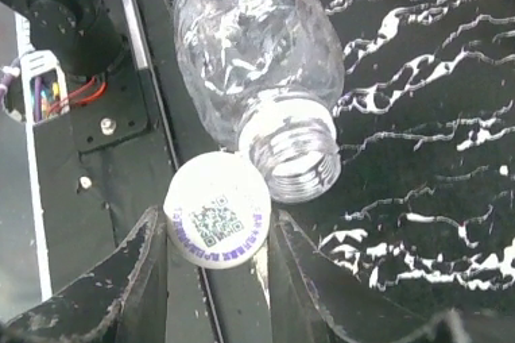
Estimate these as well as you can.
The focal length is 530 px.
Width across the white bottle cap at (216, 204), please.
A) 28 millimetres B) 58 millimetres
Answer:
A
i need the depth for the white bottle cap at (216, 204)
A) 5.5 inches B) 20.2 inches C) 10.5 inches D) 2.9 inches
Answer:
A
